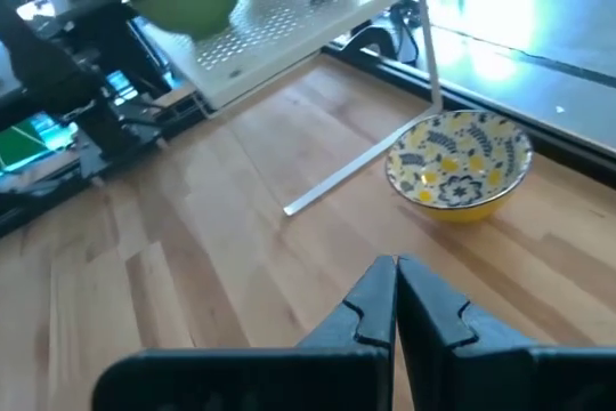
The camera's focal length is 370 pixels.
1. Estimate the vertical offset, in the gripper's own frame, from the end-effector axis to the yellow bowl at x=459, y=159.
down by 2.8 centimeters
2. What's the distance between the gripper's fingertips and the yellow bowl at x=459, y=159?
around 27.4 centimeters
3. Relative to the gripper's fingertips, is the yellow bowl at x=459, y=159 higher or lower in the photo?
higher
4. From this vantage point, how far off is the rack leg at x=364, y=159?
around 42.6 centimeters
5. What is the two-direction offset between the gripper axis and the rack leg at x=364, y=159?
left by 1.0 centimeters; down by 4.3 centimeters
